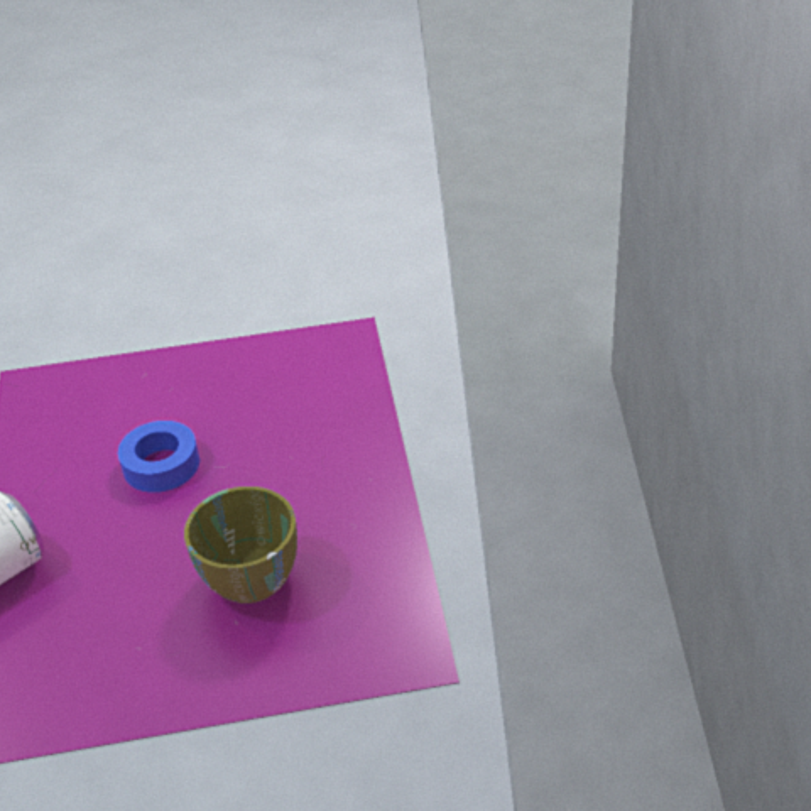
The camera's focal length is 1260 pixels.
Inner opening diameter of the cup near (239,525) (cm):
7
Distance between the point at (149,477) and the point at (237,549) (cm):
9
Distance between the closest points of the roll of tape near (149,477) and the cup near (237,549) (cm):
7
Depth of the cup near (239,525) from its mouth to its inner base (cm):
5
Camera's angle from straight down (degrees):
49
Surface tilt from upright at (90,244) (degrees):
90
